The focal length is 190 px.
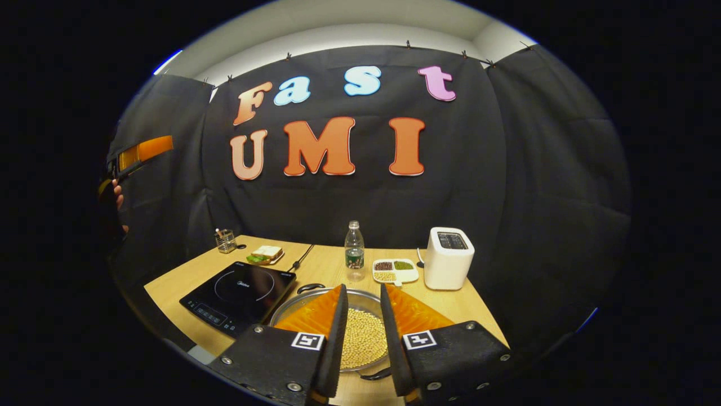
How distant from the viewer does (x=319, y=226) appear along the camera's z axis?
0.868 metres

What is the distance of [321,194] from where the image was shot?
32.29 inches

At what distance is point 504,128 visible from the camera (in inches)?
23.46

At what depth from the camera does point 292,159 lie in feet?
2.567

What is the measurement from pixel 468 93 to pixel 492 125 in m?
0.212

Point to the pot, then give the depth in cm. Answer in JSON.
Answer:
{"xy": [360, 332], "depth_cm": 31.0}

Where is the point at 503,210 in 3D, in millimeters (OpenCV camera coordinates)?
(715, 17, 700)

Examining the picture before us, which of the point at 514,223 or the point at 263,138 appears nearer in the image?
the point at 514,223

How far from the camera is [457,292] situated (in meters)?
0.437

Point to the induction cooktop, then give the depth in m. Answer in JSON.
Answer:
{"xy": [239, 295], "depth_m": 0.338}

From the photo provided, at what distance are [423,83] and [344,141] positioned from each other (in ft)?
1.650

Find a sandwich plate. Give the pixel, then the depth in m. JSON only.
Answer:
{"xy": [265, 254], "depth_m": 0.606}

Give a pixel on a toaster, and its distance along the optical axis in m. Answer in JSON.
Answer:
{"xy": [448, 259], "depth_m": 0.438}

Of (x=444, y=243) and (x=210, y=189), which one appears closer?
(x=444, y=243)

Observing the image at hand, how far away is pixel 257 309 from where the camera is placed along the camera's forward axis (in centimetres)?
30.4

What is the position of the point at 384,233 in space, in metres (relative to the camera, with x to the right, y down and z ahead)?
(0.110, 0.144, 0.844)

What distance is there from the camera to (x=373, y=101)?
671mm

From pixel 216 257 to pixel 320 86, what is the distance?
1.024 meters

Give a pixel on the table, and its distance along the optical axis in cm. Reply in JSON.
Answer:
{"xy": [479, 316], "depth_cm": 31.0}

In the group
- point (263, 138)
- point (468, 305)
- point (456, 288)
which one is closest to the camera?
point (468, 305)

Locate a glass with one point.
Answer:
[225, 242]

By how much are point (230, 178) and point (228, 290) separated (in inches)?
30.69

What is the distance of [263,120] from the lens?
2.431ft
